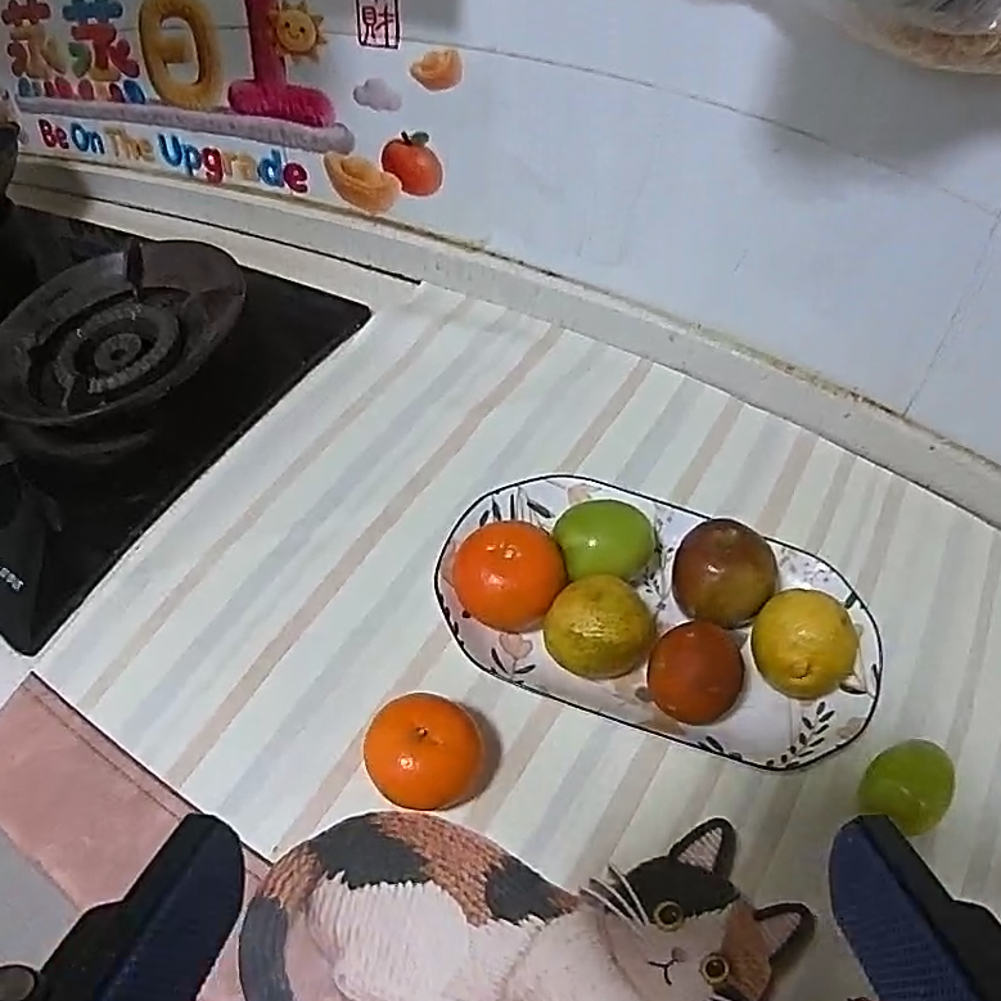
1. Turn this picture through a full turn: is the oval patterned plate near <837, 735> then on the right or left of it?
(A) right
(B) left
(A)
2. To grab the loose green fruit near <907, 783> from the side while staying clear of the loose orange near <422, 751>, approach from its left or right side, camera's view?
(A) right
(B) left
(A)
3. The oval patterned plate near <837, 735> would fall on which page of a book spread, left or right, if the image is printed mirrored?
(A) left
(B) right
(A)
